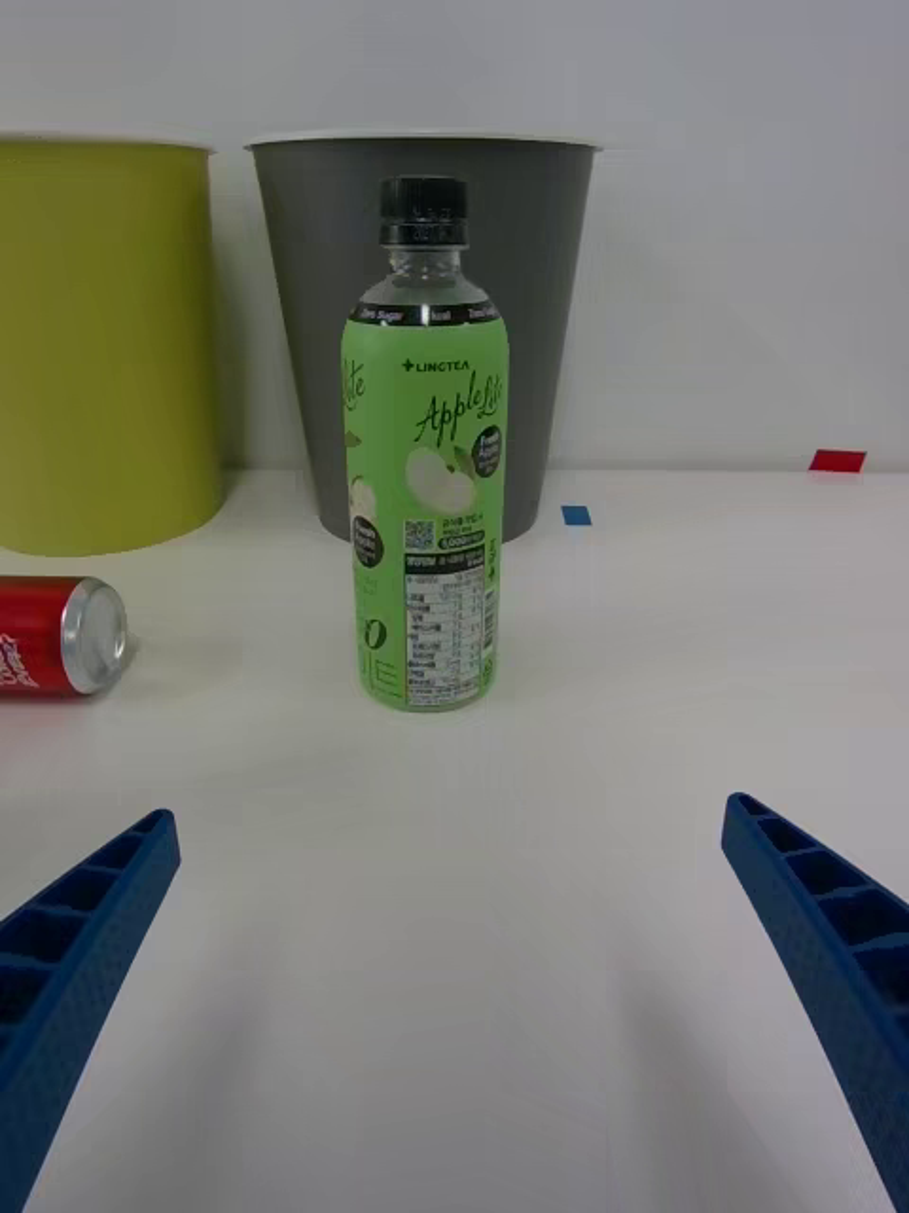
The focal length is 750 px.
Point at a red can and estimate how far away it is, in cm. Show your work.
Position in the image: (59, 635)
Edges: (65, 577), (65, 698)
Apparent size = 698 − 577 = 121 px
Physical size ≈ 5.4 cm
Depth = focal length × physical size / apparent size = 750 × 5.4 / 121 = 33.5 cm
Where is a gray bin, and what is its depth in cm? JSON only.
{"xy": [527, 285], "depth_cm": 40.7}
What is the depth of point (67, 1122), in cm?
18.4
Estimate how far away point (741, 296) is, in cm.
55.7
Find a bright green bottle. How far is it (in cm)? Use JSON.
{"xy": [425, 510], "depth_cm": 28.0}
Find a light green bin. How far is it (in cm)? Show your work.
Position in the image: (99, 340)
Edges: (111, 143), (111, 552)
Apparent size = 552 − 143 = 409 px
Physical size ≈ 22.9 cm
Depth = focal length × physical size / apparent size = 750 × 22.9 / 409 = 42.0 cm
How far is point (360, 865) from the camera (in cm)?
25.7
